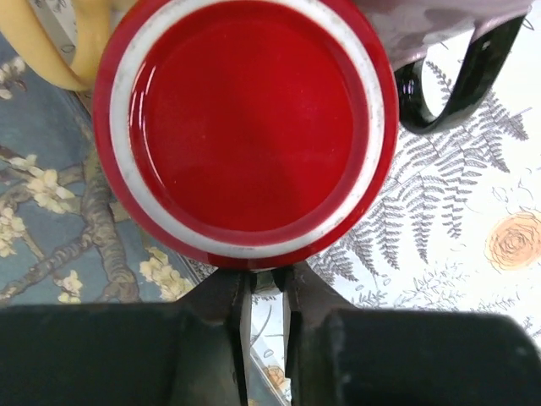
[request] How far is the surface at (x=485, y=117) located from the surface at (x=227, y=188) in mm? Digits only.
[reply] 155
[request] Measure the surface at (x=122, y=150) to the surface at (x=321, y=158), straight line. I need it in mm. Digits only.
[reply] 51
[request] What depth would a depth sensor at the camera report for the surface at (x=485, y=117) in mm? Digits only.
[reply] 172
